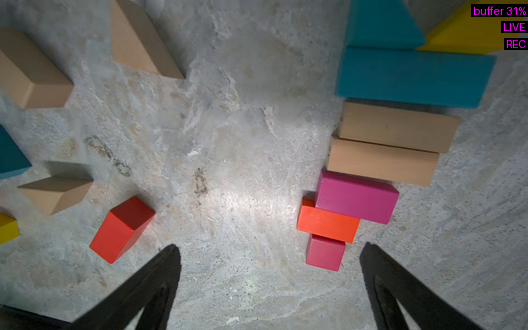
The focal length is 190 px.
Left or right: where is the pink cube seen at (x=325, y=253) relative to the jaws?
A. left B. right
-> B. right
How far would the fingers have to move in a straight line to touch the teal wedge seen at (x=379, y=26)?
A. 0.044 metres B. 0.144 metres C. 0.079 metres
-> B. 0.144 metres
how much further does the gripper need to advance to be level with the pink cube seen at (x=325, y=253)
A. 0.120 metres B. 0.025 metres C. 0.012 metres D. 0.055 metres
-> D. 0.055 metres
